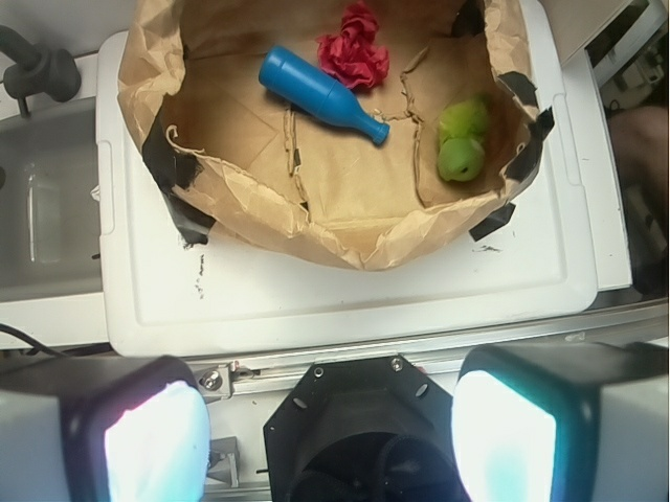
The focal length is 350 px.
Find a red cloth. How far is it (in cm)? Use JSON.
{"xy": [357, 51], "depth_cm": 26.6}
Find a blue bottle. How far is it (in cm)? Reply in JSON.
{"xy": [318, 94], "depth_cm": 26.6}
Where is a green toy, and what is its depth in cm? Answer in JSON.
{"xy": [461, 146], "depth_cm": 25.5}
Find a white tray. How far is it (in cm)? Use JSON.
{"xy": [314, 303], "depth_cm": 27.9}
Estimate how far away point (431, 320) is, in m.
0.28
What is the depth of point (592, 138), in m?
0.28
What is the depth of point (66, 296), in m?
0.30
